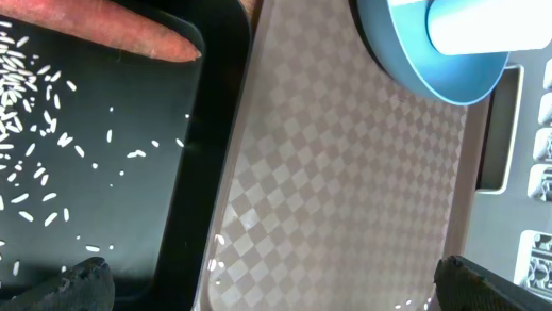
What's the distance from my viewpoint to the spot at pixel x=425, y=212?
Roughly 35.1 cm.
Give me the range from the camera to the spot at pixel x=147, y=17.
Roughly 19.0 cm.
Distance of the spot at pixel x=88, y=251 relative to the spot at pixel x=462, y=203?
Roughly 36.6 cm.
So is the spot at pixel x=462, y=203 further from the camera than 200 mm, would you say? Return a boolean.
True
